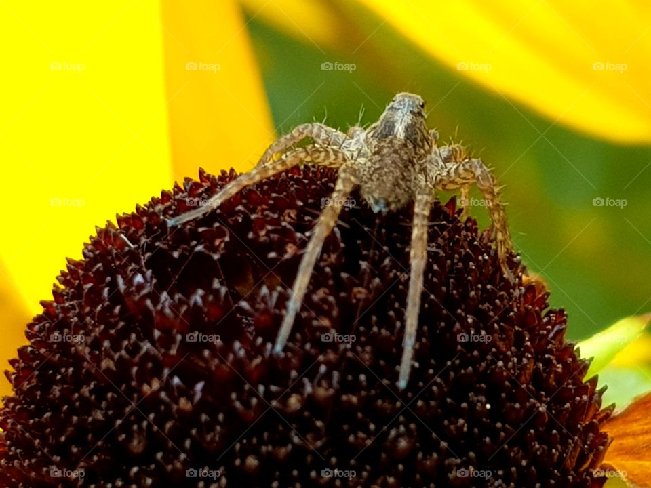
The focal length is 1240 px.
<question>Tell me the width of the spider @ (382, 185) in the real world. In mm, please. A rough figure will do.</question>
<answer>12 millimeters</answer>
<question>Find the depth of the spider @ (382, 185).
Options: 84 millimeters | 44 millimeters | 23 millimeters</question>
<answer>44 millimeters</answer>
